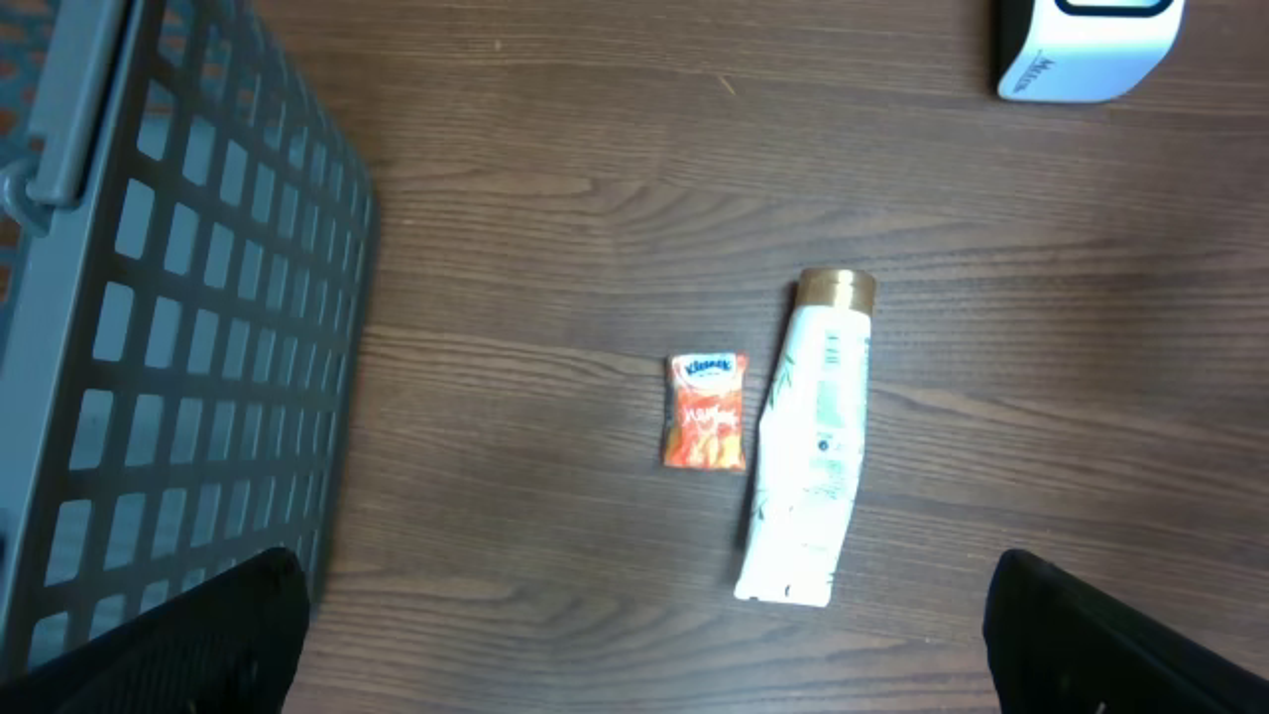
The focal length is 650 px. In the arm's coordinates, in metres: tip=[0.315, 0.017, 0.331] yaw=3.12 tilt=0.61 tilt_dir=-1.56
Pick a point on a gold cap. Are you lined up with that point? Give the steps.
Gold cap: at (829, 286)
Going straight down, the gripper lands at: (645, 485)
Error right in the picture ≈ 0.117 m
Error up in the picture ≈ 0.128 m
Picture right, in the arm's axes = (cos(yaw), sin(yaw)) = (cos(3.12), sin(3.12)) = (-1.000, 0.022)
Picture up, in the arm's axes = (-sin(yaw), cos(yaw)) = (-0.022, -1.000)
Move = error right × picture right + error up × picture up = 0.117 × (-1.000, 0.022) + 0.128 × (-0.022, -1.000) = (-0.120, -0.125) m
Target = tip + move = (0.315, 0.017) + (-0.120, -0.125) = (0.195, -0.108) m
Length of the move = √((-0.120)² + (-0.125)²) = 0.173 m
Lined up (within 0.02 m)? 0.173 ≥ 0.02, so no
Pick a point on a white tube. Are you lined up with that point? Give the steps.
White tube: at (817, 403)
Going straight down, the gripper lands at: (645, 485)
Error right in the picture ≈ 0.107 m
Error up in the picture ≈ 0.052 m
Picture right, in the arm's axes = (cos(yaw), sin(yaw)) = (cos(3.12), sin(3.12)) = (-1.000, 0.022)
Picture up, in the arm's axes = (-sin(yaw), cos(yaw)) = (-0.022, -1.000)
Move = error right × picture right + error up × picture up = 0.107 × (-1.000, 0.022) + 0.052 × (-0.022, -1.000) = (-0.108, -0.050) m
Target = tip + move = (0.315, 0.017) + (-0.108, -0.050) = (0.207, -0.033) m
Length of the move = √((-0.108)² + (-0.050)²) = 0.119 m
Lined up (within 0.02 m)? 0.119 ≥ 0.02, so no
